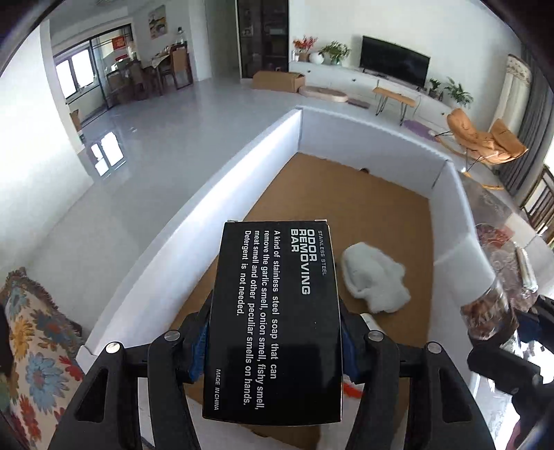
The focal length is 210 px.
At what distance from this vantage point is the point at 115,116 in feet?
8.308

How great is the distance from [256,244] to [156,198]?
132.6cm

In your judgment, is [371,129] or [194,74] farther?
[194,74]

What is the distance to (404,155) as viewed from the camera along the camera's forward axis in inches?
11.31

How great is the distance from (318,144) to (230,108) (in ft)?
6.926

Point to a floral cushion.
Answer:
[31,346]

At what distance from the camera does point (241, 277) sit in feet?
0.323

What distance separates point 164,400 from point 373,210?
327mm

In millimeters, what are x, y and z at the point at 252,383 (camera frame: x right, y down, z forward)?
(-7, 55, 69)

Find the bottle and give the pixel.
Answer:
[492,305]

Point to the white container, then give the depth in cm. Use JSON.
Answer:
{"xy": [242, 166], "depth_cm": 24.3}

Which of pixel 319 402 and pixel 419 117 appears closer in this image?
pixel 319 402

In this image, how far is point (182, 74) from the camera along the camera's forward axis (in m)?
2.858

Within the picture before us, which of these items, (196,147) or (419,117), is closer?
(196,147)

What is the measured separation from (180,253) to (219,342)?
127 millimetres

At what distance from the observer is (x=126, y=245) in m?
0.987

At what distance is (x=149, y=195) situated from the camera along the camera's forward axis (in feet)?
3.976

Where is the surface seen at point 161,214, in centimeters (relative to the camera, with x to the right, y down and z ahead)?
(-62.7, -15.5, 111.0)

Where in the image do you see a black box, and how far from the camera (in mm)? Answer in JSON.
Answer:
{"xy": [275, 318], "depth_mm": 86}

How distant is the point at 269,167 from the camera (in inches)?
12.05

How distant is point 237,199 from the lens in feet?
0.831
